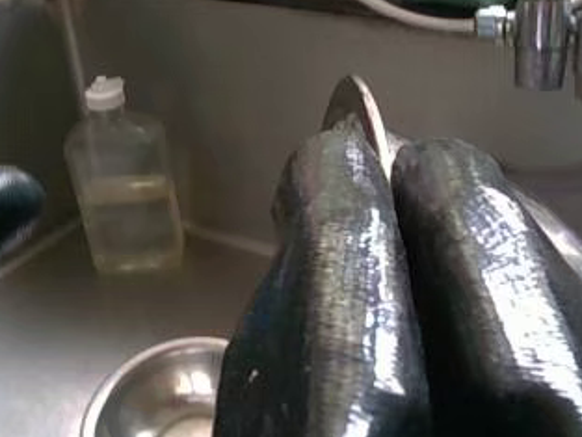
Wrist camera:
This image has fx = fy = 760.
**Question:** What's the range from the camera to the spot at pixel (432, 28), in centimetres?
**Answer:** 44.5cm

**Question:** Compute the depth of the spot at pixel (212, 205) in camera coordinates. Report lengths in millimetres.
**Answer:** 651mm

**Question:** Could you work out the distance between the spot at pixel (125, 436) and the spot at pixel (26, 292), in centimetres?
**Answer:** 20.0cm

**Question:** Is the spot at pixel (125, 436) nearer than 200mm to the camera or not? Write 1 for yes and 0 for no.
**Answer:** 0

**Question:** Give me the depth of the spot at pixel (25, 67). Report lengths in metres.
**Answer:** 0.618m

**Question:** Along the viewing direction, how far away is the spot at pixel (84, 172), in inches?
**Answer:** 23.6in

